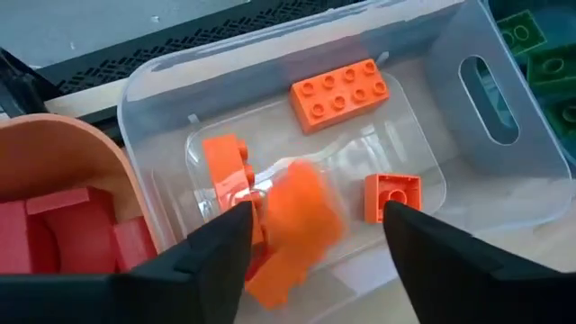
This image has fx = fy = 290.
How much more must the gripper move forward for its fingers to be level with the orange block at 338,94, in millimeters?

Around 109 millimeters to go.

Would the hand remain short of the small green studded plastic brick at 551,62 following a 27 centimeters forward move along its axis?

No.

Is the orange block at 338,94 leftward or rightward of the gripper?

The orange block at 338,94? right.

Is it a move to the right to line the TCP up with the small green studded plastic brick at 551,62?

Yes.

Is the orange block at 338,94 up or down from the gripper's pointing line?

The gripper should go up.

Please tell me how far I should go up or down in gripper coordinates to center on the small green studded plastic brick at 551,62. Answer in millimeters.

Move the gripper 54 millimeters up.

